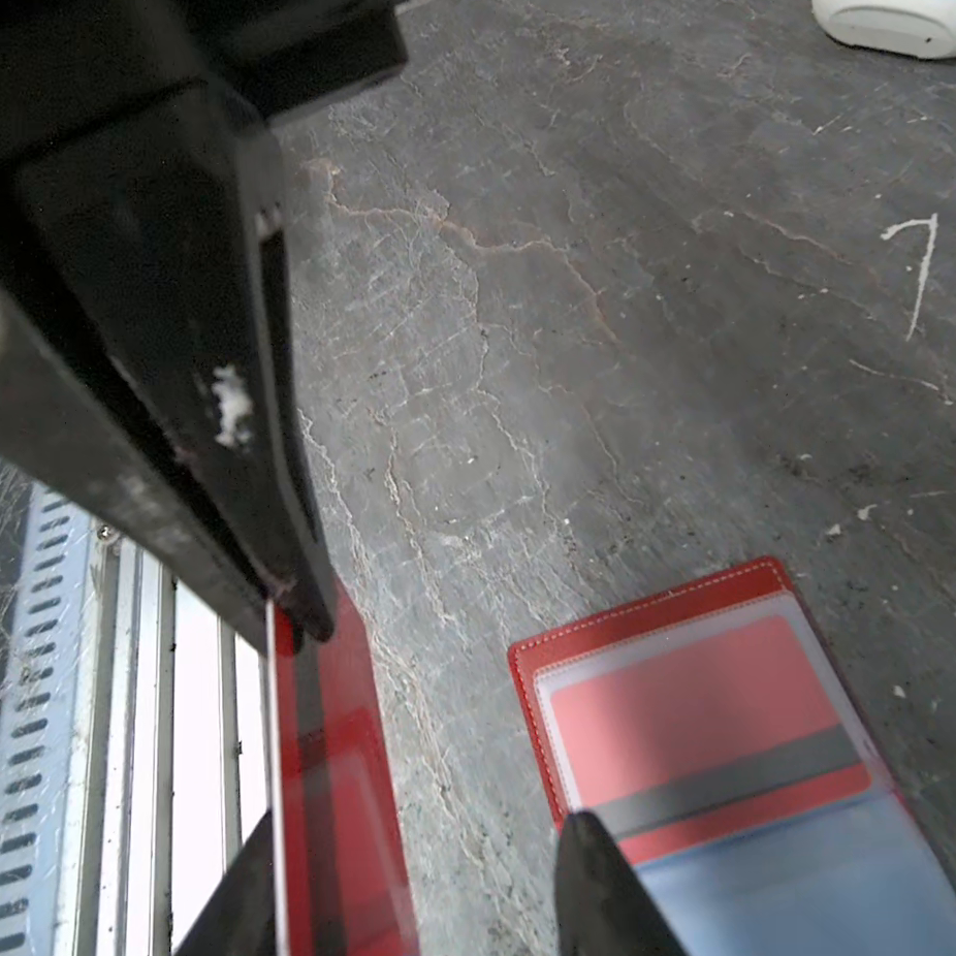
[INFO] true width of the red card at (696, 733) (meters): 0.100
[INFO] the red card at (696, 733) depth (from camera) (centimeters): 22.9
